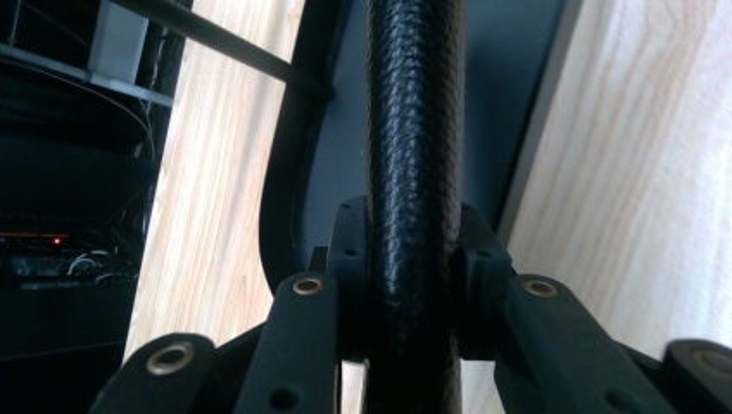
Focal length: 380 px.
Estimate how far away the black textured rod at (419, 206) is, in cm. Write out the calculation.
Actual size ≈ 2.0 cm
Endpoints: (368, 206), (460, 207)
Apparent size = √((460 − 368)² + (207 − 206)²) = 92 px
Depth = focal length × actual size ÷ apparent size = 380 × 2.0 ÷ 92 = 8.3 cm
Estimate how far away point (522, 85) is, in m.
0.18
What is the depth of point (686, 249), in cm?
14.6
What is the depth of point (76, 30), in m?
1.34
